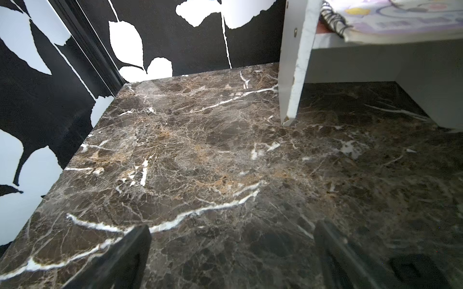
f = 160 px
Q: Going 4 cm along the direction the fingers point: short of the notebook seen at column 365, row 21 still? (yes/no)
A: Yes
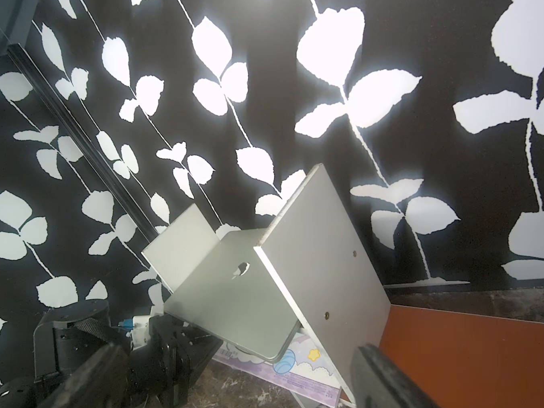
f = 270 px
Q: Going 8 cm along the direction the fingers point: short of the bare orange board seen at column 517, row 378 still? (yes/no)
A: Yes
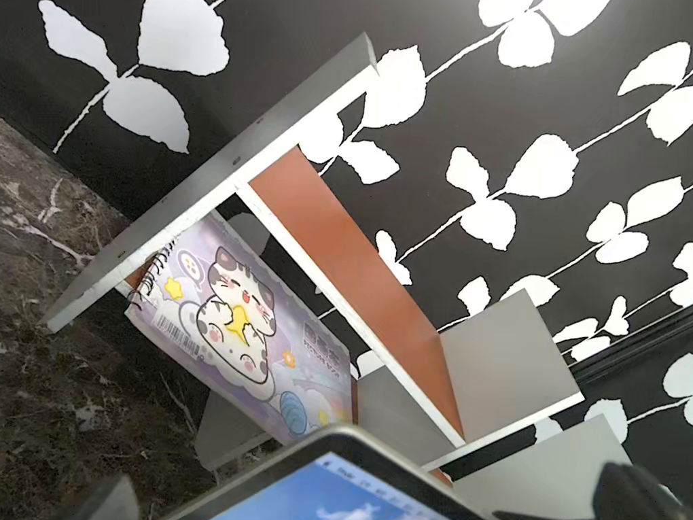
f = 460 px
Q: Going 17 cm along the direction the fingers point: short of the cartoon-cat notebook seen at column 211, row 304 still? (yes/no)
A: Yes
